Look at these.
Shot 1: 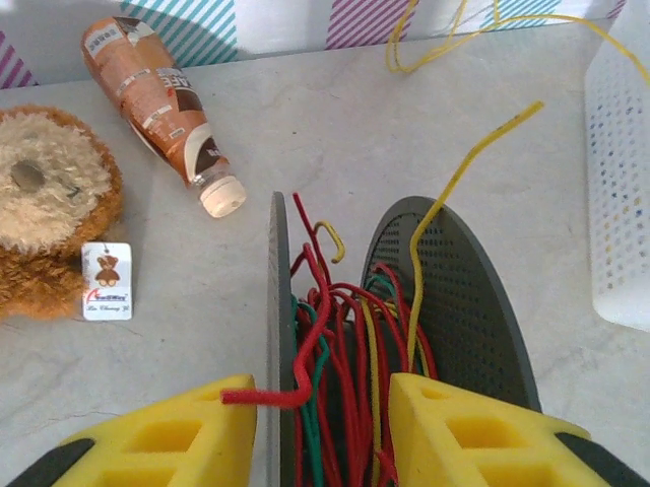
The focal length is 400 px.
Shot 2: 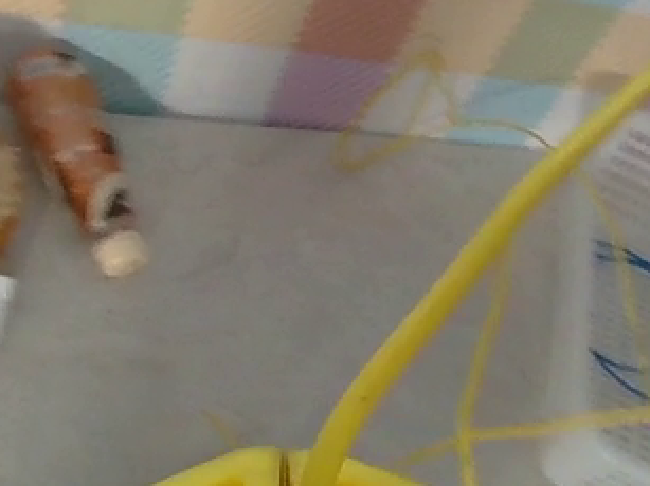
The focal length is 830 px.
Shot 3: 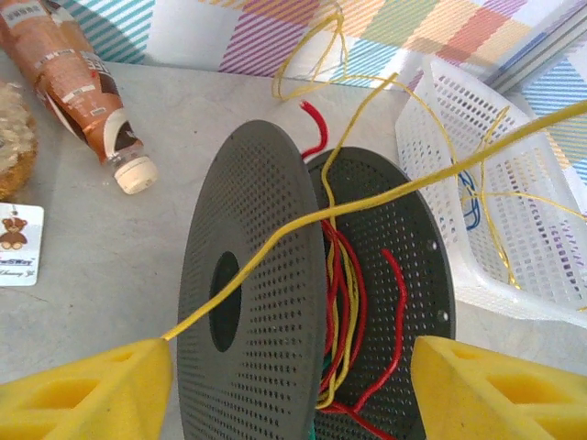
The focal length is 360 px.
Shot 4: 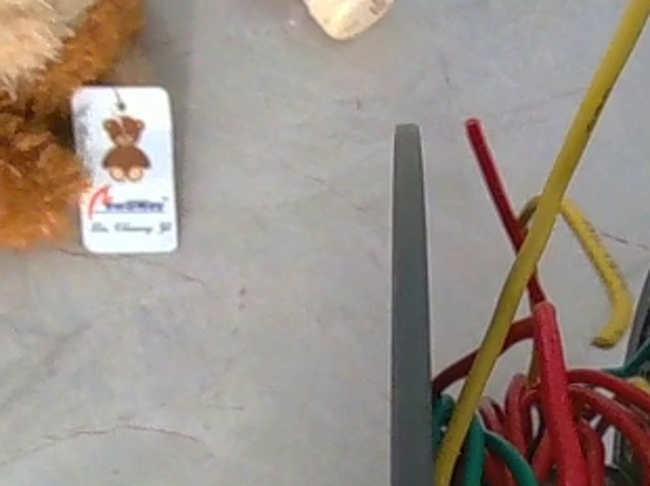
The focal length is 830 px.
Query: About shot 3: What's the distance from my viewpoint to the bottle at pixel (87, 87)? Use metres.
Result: about 0.276 meters
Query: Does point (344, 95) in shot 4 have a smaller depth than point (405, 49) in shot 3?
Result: yes
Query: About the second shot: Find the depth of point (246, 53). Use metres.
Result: about 0.631 meters
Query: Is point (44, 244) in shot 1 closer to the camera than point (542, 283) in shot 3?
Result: yes
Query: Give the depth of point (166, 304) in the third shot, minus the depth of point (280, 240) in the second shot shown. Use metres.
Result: -0.345 meters
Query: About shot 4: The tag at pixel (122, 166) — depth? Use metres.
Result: about 0.290 meters
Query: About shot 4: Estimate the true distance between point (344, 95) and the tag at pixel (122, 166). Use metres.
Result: about 0.083 meters
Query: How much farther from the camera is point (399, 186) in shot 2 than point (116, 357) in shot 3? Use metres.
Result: 0.627 meters
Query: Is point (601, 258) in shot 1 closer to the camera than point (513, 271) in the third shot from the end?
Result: yes
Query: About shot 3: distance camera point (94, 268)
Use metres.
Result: about 0.269 meters
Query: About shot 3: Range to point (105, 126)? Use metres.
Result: about 0.283 meters
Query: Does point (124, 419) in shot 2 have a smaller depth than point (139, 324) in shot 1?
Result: no
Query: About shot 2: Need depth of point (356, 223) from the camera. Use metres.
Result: about 0.663 meters
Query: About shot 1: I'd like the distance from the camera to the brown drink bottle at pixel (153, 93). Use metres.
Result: about 0.285 meters
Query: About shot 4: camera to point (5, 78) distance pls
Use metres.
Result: about 0.259 meters
